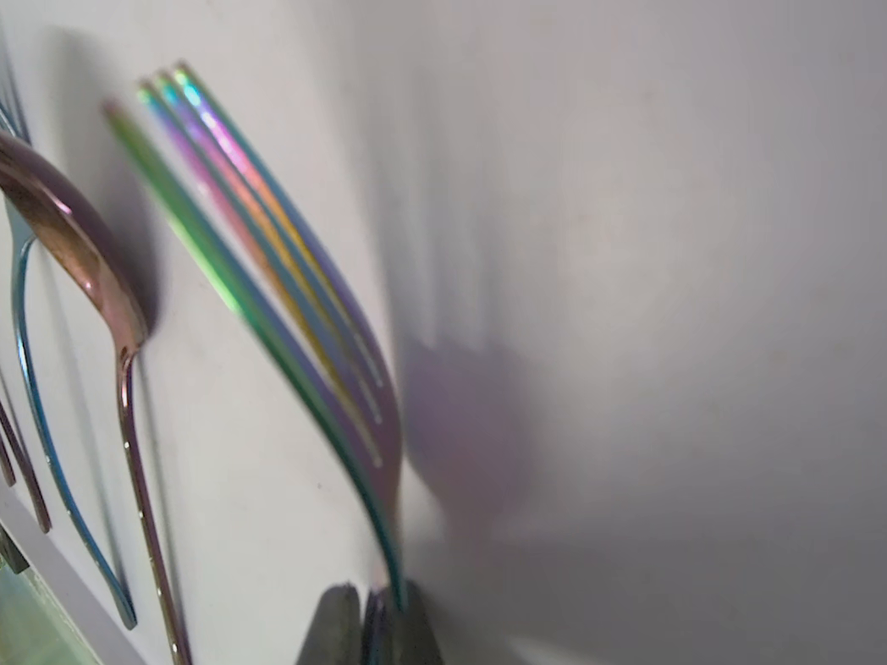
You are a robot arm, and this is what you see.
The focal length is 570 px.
The axial distance from the jaws to the spoon at (64, 220) is 3.3 cm.
Compared with the fingertips, the spoon at (64, 220) sits off to the side by 5.7 cm to the left.
